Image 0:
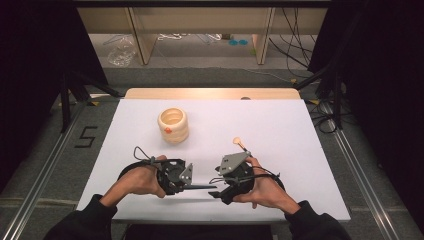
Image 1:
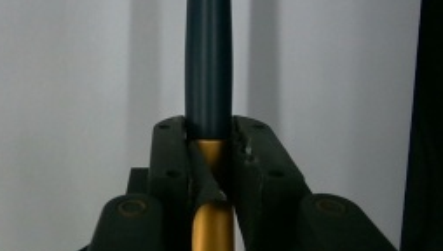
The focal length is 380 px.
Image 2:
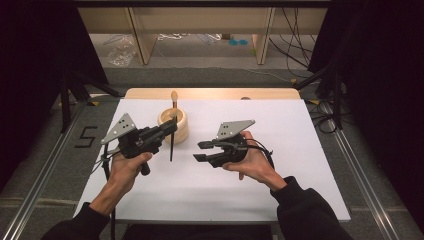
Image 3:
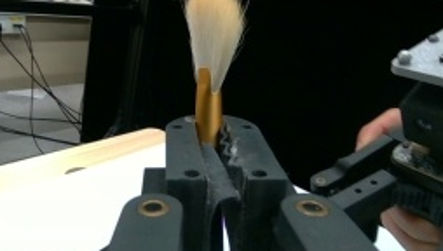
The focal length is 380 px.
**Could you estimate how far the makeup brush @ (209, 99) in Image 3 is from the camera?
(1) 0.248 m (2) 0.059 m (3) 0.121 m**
3

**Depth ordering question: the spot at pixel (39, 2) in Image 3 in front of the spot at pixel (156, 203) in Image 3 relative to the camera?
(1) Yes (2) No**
2

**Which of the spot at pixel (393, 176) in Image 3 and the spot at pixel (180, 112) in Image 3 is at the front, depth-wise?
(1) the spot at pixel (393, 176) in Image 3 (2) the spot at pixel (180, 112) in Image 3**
1

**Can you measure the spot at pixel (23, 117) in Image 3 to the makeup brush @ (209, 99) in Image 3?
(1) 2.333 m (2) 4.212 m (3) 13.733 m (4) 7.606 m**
1

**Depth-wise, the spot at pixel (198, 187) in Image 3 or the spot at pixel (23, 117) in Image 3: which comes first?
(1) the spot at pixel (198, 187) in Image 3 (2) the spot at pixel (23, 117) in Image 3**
1

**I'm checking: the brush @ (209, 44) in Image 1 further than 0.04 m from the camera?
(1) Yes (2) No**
1

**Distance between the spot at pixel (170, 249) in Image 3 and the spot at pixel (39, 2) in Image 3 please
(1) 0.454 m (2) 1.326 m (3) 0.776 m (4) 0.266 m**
2

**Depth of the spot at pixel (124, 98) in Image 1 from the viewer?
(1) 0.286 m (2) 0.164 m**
2

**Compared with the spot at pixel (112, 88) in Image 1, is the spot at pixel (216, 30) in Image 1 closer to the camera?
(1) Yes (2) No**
1

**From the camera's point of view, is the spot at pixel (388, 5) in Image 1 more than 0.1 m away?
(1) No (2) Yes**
2

